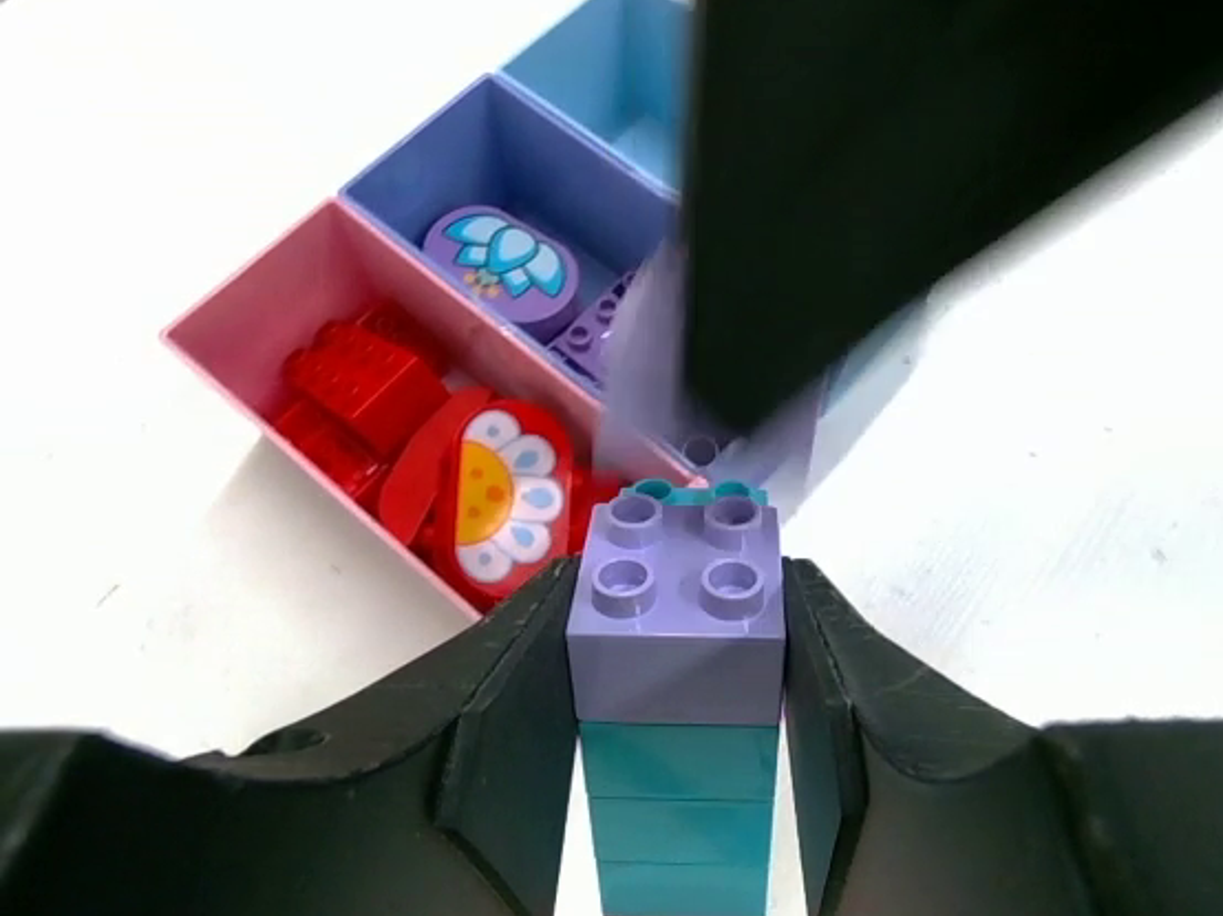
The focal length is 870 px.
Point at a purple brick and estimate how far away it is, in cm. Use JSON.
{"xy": [678, 603], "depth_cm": 12.6}
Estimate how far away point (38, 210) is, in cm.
37.1
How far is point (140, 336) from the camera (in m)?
0.350
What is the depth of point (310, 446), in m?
0.310
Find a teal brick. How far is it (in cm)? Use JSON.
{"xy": [634, 890], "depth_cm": 16.1}
